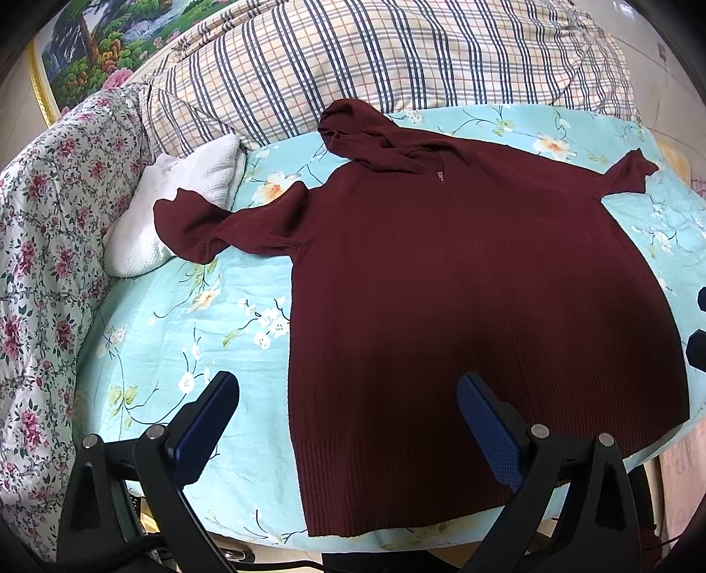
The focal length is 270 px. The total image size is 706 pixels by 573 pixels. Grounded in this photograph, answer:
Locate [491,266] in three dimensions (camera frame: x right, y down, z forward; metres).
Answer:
(0.157, -0.032, 0.266)

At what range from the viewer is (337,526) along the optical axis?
6.02 inches

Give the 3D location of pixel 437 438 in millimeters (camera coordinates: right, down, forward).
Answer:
(70, 110, 181)

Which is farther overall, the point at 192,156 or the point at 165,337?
the point at 192,156

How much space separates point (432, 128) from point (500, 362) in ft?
1.67

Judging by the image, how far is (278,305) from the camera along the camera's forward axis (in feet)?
1.06

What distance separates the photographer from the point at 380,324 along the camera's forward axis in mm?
256

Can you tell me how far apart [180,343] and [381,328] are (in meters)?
0.27

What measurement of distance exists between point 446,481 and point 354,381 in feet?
0.38

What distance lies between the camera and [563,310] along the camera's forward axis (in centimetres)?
20.6

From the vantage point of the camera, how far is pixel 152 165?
540mm

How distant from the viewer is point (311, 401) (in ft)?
0.74

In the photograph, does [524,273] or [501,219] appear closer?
[524,273]

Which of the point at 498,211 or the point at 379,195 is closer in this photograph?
the point at 498,211

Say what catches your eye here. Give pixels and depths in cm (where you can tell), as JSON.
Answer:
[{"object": "plaid quilt", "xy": [375, 57]}, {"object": "white folded cloth", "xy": [140, 231], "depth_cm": 42.4}, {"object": "light blue flowered bed sheet", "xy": [176, 334], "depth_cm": 33.1}, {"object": "dark maroon hooded zip sweater", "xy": [463, 264], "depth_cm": 27.8}, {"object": "flower-print quilt", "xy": [44, 246]}]

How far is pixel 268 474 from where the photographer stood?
19.9cm

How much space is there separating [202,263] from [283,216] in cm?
16.5

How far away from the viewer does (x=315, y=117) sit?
533 millimetres
